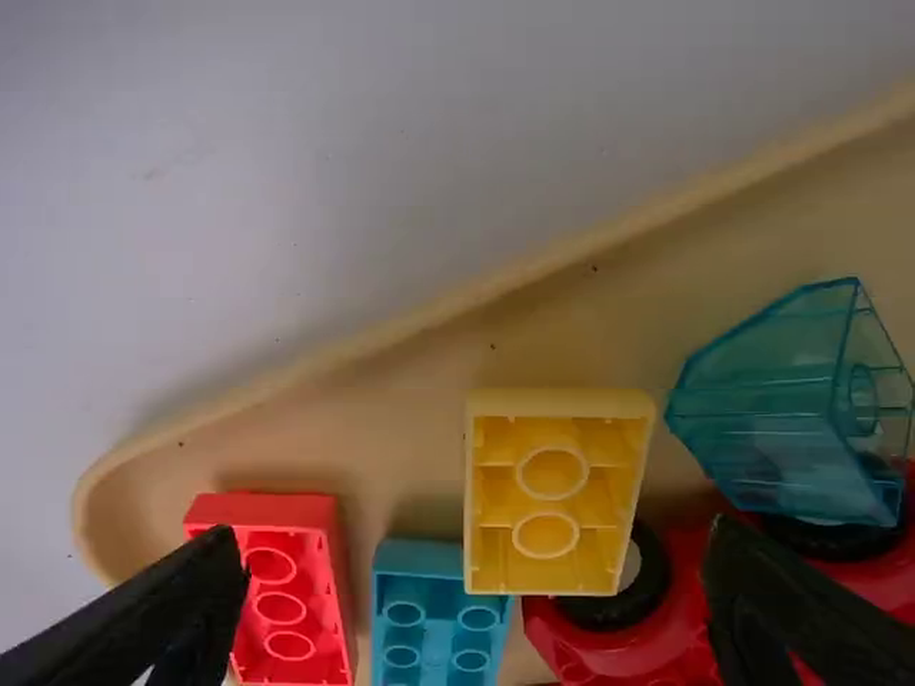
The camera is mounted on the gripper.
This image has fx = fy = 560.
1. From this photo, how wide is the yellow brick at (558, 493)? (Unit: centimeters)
3.2cm
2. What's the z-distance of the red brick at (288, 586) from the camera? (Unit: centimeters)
13.6cm
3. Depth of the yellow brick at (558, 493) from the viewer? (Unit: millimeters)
105mm
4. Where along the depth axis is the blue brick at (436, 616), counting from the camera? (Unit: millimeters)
128mm
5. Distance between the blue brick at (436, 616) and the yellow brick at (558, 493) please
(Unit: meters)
0.048m
